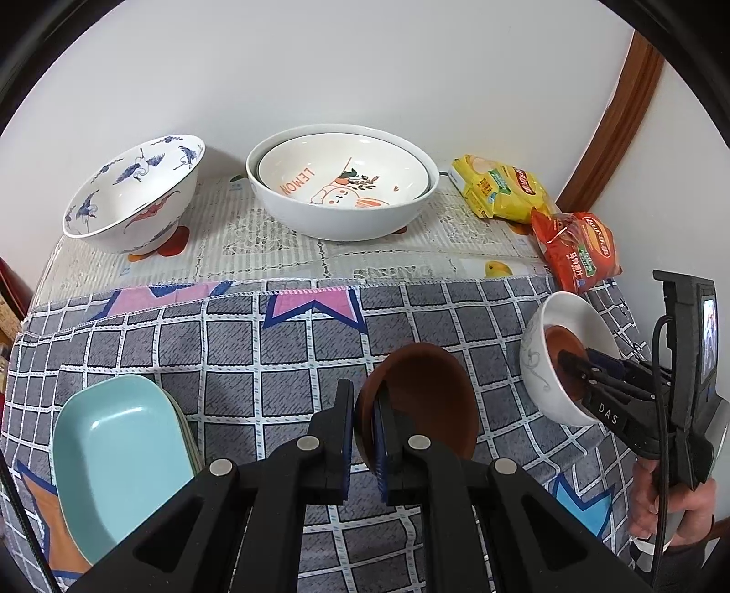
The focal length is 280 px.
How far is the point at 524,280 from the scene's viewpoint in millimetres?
278

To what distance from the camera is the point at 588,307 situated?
210mm

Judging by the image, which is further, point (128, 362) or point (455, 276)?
point (455, 276)

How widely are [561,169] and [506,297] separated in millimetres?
433

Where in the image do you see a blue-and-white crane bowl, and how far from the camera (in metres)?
(132, 195), 0.245 metres

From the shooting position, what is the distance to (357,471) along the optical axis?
16.9 cm

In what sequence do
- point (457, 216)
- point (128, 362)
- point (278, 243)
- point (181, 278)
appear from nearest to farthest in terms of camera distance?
point (128, 362) → point (181, 278) → point (278, 243) → point (457, 216)

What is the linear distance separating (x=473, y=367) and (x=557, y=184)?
535 millimetres

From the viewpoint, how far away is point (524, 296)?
0.267m

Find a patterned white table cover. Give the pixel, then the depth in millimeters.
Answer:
(273, 237), 270 millimeters

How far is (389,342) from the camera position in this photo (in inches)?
8.77

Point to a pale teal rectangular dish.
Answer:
(119, 456)

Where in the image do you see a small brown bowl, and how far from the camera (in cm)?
(424, 402), 13.6 cm

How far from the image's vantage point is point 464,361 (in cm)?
22.3

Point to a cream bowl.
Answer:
[346, 173]

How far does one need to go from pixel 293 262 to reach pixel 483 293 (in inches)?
7.39

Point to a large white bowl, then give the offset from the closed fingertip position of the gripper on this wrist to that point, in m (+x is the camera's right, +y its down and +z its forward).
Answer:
(319,219), offset (-0.033, -0.113, 0.083)

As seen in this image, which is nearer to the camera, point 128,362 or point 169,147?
point 128,362

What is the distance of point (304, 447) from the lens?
76mm

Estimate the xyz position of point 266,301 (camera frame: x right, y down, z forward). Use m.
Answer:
(-0.075, -0.012, 0.215)

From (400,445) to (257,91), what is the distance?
376 millimetres

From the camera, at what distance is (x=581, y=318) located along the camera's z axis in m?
0.216

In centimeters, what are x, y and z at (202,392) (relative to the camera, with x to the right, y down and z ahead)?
(-11.5, 5.4, 17.7)
